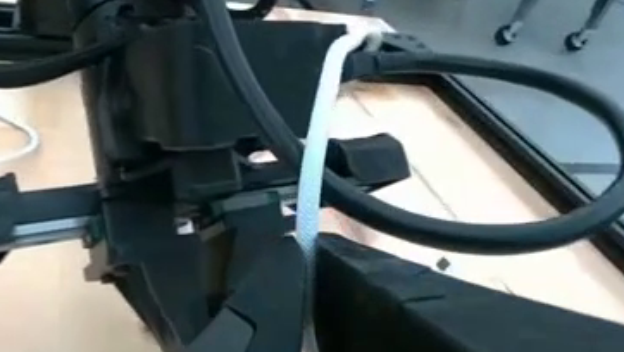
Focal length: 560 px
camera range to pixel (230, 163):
18.5 cm
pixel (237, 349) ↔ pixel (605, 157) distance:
251.4 cm
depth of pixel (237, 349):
6.2 cm
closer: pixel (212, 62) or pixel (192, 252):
Pixel (212, 62)
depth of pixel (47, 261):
27.3 cm
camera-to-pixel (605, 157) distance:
230.4 cm
